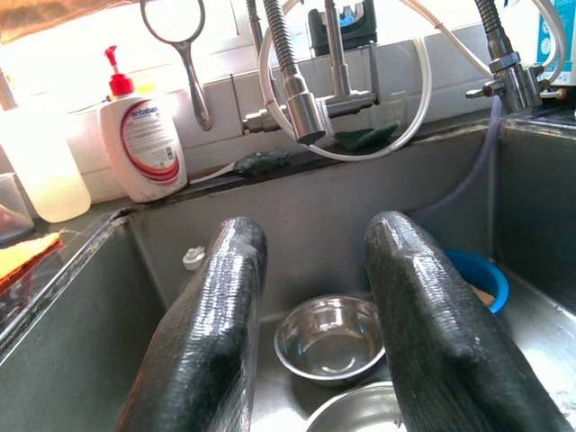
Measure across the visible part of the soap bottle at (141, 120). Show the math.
Real size ≈ 8.9 cm
Opposite edges: (101, 132), (170, 112)
Size in the image = √((170 - 101)² + (132 - 112)²) = 72 px
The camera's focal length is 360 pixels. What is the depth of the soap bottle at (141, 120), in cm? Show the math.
Depth = focal length × real size / size in the image = 360 × 8.9 / 72 = 44.5 cm
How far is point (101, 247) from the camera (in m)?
0.388
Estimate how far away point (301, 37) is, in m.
0.498
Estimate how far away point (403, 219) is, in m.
0.089
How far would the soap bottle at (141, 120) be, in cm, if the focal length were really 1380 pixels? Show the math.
Depth = focal length × real size / size in the image = 1380 × 8.9 / 72 = 170.6 cm
